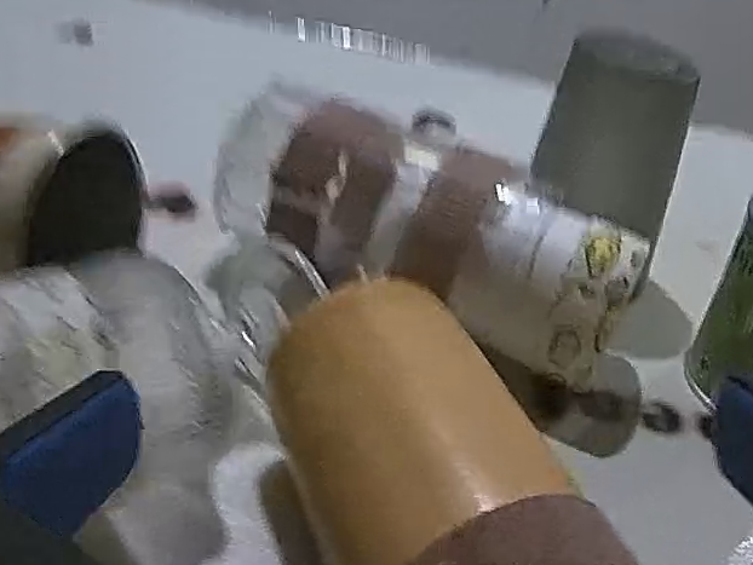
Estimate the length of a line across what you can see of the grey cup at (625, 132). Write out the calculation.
True size: about 6.5 cm
Endpoints: (550, 107), (682, 151)
Size in pixels = sqrt((682 - 550)^2 + (151 - 107)^2) = 139 px
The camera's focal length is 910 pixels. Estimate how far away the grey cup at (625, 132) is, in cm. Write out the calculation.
Depth = focal length * true size / size in pixels = 910 * 6.5 / 139 = 42.6 cm
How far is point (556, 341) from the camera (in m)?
0.335
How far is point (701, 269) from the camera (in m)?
0.473
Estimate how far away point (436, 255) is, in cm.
34.2
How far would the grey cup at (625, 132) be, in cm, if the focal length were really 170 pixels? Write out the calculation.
Depth = focal length * true size / size in pixels = 170 * 6.5 / 139 = 7.9 cm
